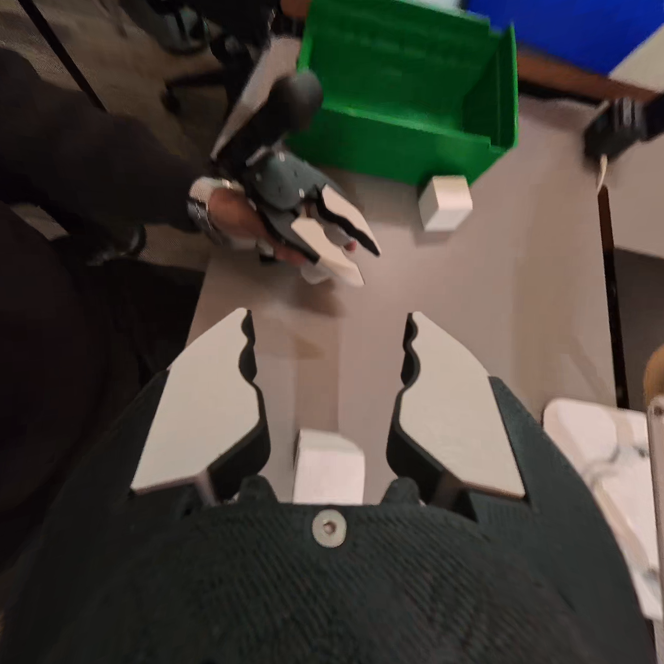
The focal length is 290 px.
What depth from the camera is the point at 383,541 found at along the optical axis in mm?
50

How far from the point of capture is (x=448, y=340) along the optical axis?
0.11 m

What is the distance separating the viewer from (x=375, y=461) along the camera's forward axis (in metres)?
0.35

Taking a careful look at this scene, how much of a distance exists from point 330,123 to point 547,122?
42.6 cm

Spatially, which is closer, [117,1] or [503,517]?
[503,517]

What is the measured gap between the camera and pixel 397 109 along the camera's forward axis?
1.552ft

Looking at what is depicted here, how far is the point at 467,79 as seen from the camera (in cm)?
46.1

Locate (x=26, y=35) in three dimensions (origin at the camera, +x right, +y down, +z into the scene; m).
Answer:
(-1.319, -1.282, 1.225)

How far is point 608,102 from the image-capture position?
0.53m

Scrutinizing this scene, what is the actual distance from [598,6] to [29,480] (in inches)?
37.74

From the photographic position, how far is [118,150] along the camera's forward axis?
29.3 centimetres

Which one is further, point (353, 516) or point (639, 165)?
point (639, 165)

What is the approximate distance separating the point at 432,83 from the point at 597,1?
0.24 meters

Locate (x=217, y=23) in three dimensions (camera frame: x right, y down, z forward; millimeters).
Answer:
(-239, -641, 589)

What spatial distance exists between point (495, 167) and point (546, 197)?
95 mm

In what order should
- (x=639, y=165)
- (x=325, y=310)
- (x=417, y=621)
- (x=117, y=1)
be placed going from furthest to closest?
1. (x=117, y=1)
2. (x=639, y=165)
3. (x=325, y=310)
4. (x=417, y=621)

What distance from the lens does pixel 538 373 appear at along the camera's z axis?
401mm

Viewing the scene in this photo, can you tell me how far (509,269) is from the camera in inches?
17.06

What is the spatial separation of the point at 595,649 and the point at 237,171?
0.32 m

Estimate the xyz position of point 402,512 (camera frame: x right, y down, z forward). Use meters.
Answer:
(0.013, 0.033, 0.053)

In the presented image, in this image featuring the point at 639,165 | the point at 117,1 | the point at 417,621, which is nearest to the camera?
the point at 417,621

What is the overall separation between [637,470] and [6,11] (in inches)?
100.69

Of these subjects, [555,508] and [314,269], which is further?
[314,269]
